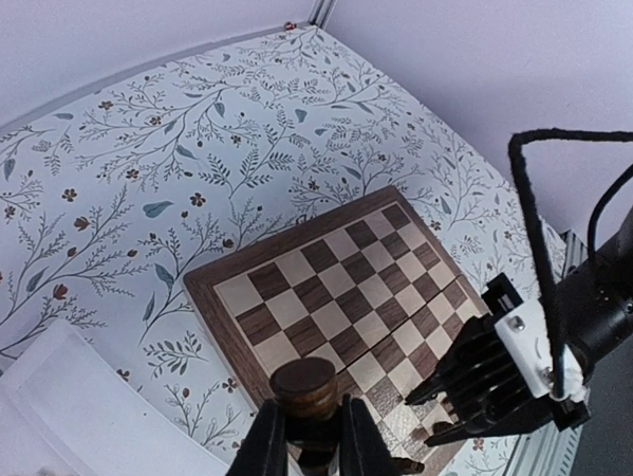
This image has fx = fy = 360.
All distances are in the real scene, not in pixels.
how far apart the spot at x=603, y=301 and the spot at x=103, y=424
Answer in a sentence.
In the real scene, the spot at x=603, y=301 and the spot at x=103, y=424 are separated by 14.0 in, point to point.

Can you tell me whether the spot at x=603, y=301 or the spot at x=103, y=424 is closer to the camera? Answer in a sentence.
The spot at x=603, y=301 and the spot at x=103, y=424 differ in depth, and the closer of them is the spot at x=603, y=301.

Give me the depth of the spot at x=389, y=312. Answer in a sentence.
The depth at the spot at x=389, y=312 is 13.9 in.

